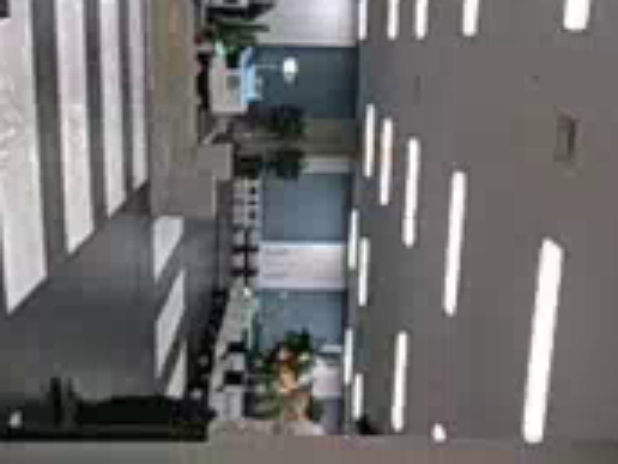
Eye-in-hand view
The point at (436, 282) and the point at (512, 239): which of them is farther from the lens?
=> point at (436, 282)
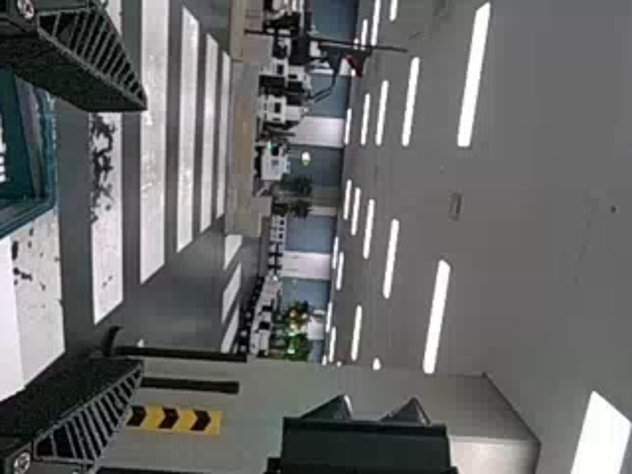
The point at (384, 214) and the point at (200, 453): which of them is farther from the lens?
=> point at (384, 214)
